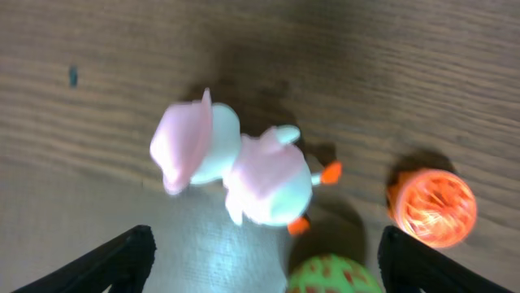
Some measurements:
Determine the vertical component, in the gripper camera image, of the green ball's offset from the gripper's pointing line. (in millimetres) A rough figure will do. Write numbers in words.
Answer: down sixty-seven millimetres
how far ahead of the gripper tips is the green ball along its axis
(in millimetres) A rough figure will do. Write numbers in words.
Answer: thirty-nine millimetres
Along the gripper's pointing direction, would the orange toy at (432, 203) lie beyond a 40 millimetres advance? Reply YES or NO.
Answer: YES
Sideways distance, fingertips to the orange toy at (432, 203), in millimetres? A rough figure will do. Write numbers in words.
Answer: right one hundred thirteen millimetres
